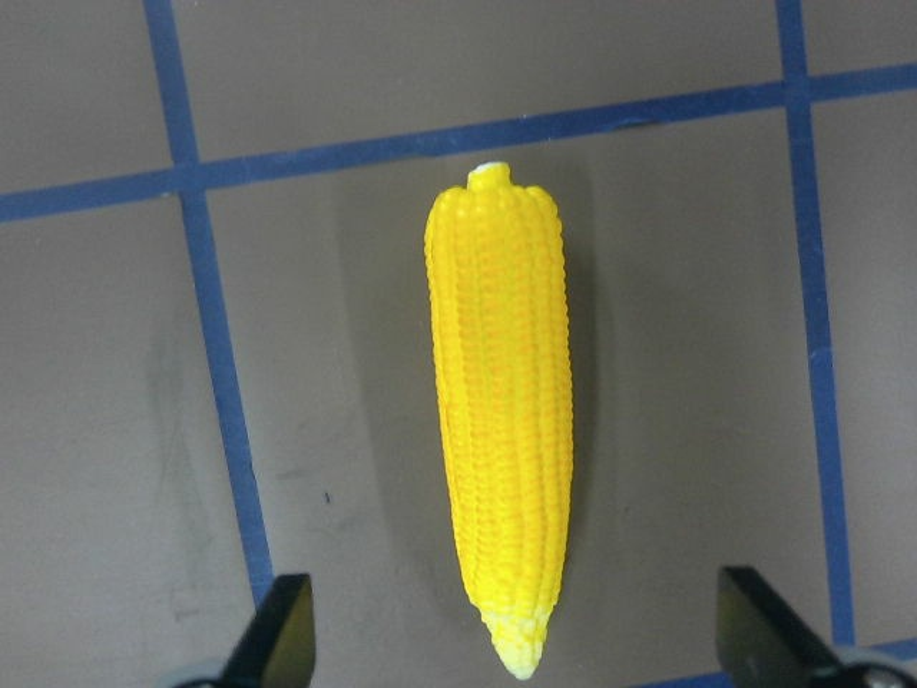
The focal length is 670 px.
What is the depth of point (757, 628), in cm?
12.5
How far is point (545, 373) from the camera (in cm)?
22.5
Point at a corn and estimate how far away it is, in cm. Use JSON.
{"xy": [502, 416], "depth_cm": 22.4}
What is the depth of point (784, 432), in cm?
27.1
